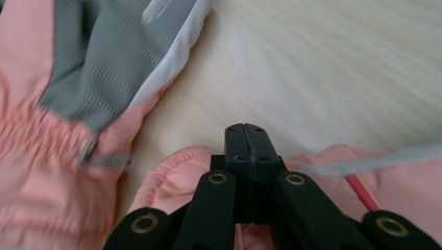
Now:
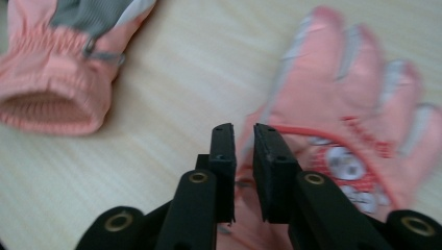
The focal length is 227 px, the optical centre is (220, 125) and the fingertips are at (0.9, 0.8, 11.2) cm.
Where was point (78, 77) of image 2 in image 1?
[68, 215]
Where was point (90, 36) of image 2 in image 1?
[91, 132]
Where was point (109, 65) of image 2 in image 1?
[115, 168]
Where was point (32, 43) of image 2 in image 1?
[14, 133]
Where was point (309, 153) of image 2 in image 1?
out of view
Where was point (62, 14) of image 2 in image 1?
[56, 84]
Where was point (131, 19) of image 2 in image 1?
[152, 93]
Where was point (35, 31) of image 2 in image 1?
[19, 114]
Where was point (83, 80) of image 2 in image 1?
[76, 217]
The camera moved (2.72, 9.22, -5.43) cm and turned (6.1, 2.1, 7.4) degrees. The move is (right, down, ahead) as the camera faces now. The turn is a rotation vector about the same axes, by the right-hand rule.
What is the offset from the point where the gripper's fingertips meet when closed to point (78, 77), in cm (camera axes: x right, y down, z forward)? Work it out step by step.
In image 1: (68, 215)
Lens distortion: small
Corrected for the turn = (68, 215) rotated by (-6.1, -2.1, -7.4) degrees = (62, 269)
Parallax in y = 269 − 77 = 192 px
Pixels from centre = 269 − 125 = 144 px
Depth = (focal length × move down − pixels from centre × move ahead) / parallax = (227 × 9.22 − 144 × (-5.43)) / 192 = (2092.94 − (-781.92)) / 192 = 2874.86 / 192 = 15.0 cm
Right of the camera = (x − centre x) × depth / focal length = (78 − 220) × 15.0 / 227 = -9.4 cm
Down from the camera = (y − centre y) × depth / focal length = (77 − 125) × 15.0 / 227 = -3.2 cm
Offset = (right, down, depth) − fingertips = (-9.4, -3.2, 15.0) − (0.9, 0.8, 11.2) = (-10.3, -4.0, 3.8) cm
Between the fingers? no
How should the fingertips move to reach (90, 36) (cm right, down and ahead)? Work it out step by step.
In image 1: (91, 132)
Lens distortion: small
Corrected for the turn = (91, 132) rotated by (-6.1, -2.1, -7.4) degrees = (82, 175)
Parallax in y = 175 − 36 = 139 px
Pixels from centre = 175 − 125 = 50 px
Depth = (focal length × move down − pixels from centre × move ahead) / parallax = (227 × 9.22 − 50 × (-5.43)) / 139 = (2092.94 − (-271.5)) / 139 = 2364.44 / 139 = 17.0 cm
Right of the camera = (x − centre x) × depth / focal length = (90 − 220) × 17.0 / 227 = -9.7 cm
Down from the camera = (y − centre y) × depth / focal length = (36 − 125) × 17.0 / 227 = -6.7 cm
Offset = (right, down, depth) − fingertips = (-9.7, -6.7, 17.0) − (0.9, 0.8, 11.2) = (-10.6, -7.5, 5.8) cm
Between the fingers? no
